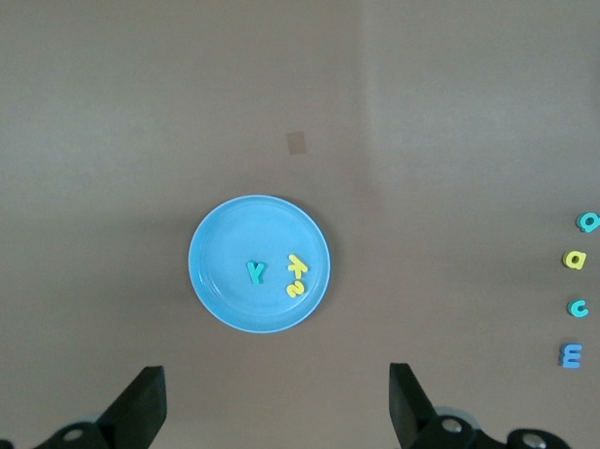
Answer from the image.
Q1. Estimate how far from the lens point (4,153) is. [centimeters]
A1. About 54.3 cm

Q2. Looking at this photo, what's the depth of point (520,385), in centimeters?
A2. About 55.7 cm

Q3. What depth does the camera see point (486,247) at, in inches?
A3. About 20.7 in

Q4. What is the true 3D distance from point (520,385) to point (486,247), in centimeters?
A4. About 22.2 cm

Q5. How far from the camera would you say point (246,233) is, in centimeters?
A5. About 53.8 cm

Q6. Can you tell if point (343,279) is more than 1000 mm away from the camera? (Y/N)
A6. N

